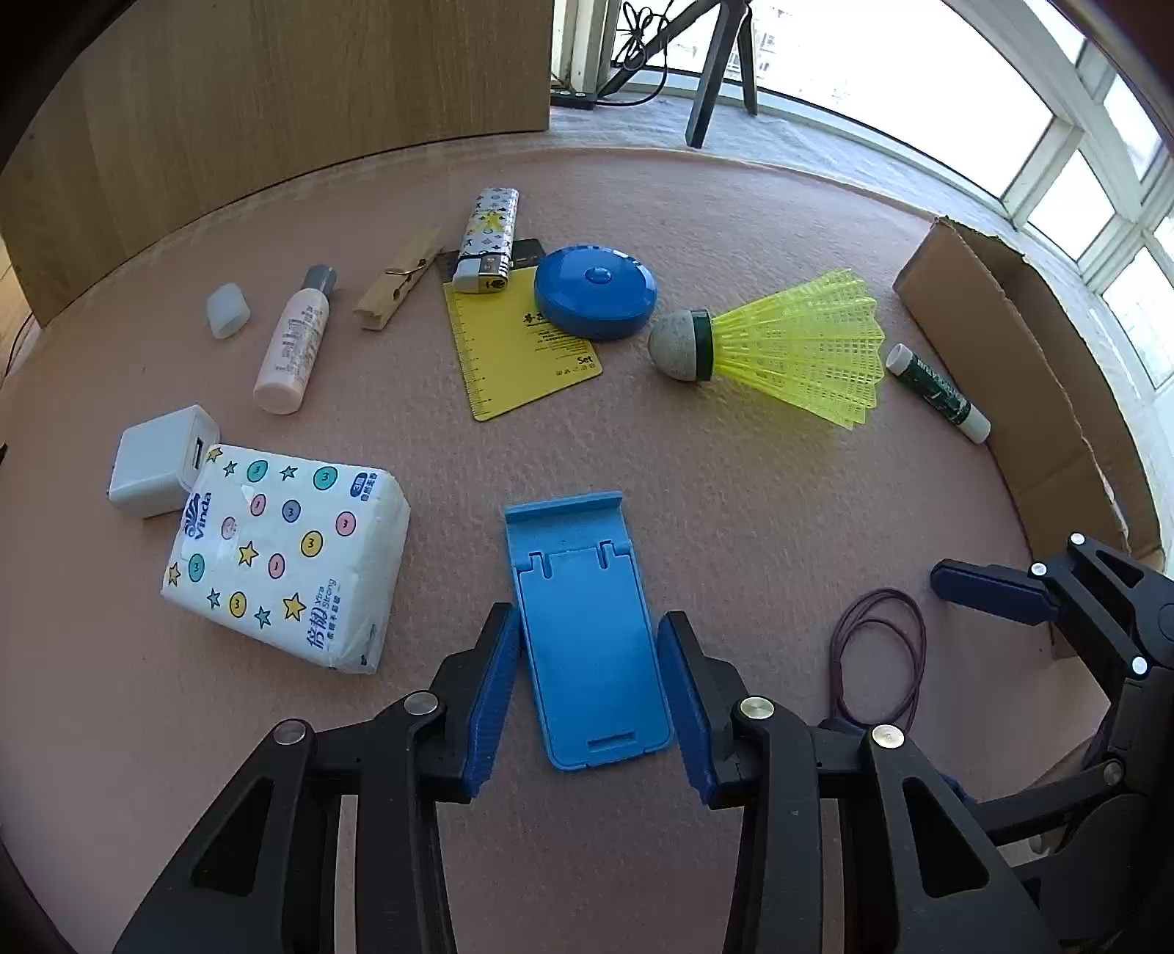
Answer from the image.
If depth is the z coordinate along the optical axis, pointing away from the lens, is the depth of the tissue pack lower than that of the yellow card located at 521,345?
A. yes
B. no
Answer:
A. yes
In a mirrored copy of this image, which would be further right, the yellow shuttlecock or the lighter?
A. the yellow shuttlecock
B. the lighter
Answer:
B. the lighter
Measuring each object's horizontal distance from the right edge of the image, which is closer, the yellow card located at 521,345 or the yellow shuttlecock?
A. the yellow card
B. the yellow shuttlecock
Answer:
B. the yellow shuttlecock
In a per-half count of items, which half's total, left or right, does the wooden clothespin not add to?
A. right
B. left
Answer:
A. right
Which side edge, left or right, would the loose cap located at 227,311 leave the frame through if it took the longest horizontal path out?
A. right
B. left
Answer:
A. right
